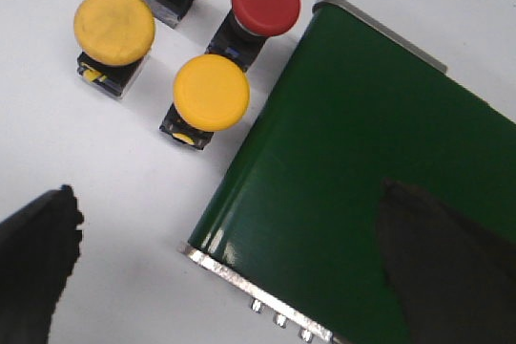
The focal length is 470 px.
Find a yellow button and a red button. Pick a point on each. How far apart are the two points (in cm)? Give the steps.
Yellow button: pixel (113, 20), depth ≈ 22.3 cm
Red button: pixel (266, 4), depth ≈ 24.2 cm
Difference in the image plane ≈ 7.5 cm
Depth difference = 24.2 - 22.3 = 1.9 cm
Total distance = √(difference in the image plane² + depth difference²) = √(7.5² + 1.9²) = 7.7 cm
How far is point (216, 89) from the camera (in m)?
0.226
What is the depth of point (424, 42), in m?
0.350
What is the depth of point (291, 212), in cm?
22.9
